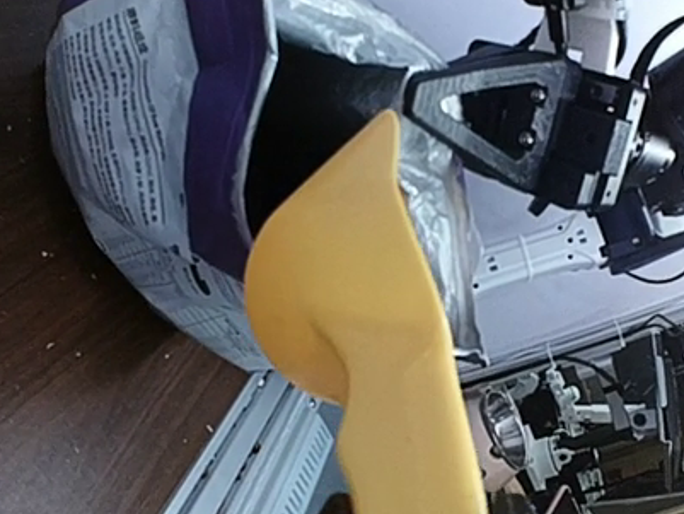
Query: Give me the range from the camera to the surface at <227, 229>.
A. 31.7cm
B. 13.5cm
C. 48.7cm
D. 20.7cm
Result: D
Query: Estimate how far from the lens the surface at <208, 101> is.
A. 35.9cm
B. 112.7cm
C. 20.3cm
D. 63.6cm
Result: C
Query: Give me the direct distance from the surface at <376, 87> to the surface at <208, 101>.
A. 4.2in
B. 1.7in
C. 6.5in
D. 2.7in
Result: D
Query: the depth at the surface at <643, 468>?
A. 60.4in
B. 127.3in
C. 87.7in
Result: B
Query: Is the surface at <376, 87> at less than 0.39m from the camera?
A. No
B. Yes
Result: B
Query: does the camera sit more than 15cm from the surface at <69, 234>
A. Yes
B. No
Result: A
